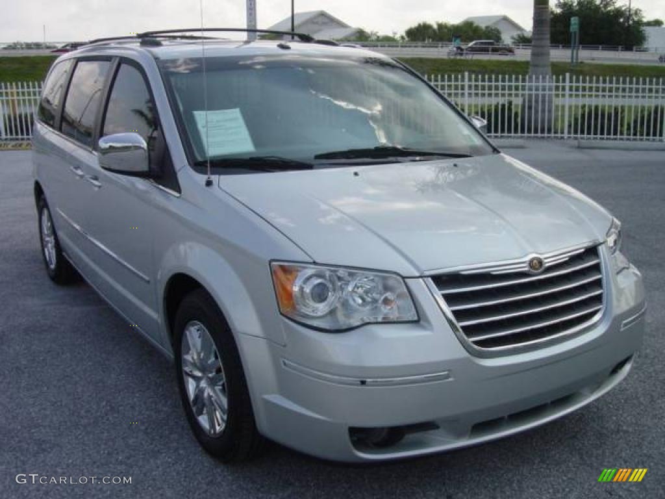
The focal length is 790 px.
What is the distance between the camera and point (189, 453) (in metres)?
3.54

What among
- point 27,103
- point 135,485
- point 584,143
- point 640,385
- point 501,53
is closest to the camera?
point 135,485

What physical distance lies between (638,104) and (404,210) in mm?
14656

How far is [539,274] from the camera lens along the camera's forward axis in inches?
121

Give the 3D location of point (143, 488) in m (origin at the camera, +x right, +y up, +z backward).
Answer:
(-0.78, -0.98, -3.26)

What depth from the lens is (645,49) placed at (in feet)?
236

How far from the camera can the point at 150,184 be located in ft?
12.7

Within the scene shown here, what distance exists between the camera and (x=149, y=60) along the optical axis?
425 cm

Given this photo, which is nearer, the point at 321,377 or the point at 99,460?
the point at 321,377

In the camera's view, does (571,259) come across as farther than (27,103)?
No

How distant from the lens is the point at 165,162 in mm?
3766

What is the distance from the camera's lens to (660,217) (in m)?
8.45

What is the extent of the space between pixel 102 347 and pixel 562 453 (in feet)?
9.37

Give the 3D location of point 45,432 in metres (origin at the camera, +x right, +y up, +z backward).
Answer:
(-1.37, -0.87, -3.78)

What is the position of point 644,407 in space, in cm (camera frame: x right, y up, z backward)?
(153, -77, -390)

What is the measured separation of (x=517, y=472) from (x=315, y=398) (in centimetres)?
106

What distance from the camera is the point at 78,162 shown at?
4977mm

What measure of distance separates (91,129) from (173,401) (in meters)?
1.83

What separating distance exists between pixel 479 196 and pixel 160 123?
62.9 inches

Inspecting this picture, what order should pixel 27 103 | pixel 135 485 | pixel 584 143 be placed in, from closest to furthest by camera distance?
1. pixel 135 485
2. pixel 584 143
3. pixel 27 103

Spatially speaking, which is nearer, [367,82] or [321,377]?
[321,377]

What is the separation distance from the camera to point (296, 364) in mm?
2838

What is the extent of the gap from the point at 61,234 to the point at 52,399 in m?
1.93
